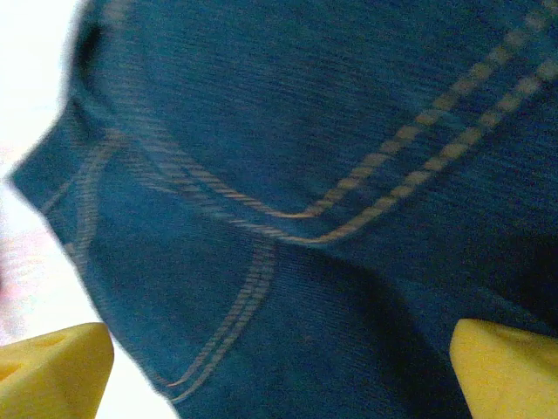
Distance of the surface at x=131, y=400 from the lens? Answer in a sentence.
It's roughly 279 mm from the lens.
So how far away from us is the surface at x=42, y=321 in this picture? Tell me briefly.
About 377 mm.
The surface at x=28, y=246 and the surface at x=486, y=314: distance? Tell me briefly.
Somewhere around 437 mm.
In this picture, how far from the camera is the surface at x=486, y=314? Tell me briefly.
About 94 mm.
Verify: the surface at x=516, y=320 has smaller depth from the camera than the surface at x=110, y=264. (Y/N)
Y
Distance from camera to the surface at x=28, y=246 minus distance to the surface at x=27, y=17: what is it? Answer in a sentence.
That's about 63 mm.
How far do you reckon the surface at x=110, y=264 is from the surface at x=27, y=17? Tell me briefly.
~271 mm
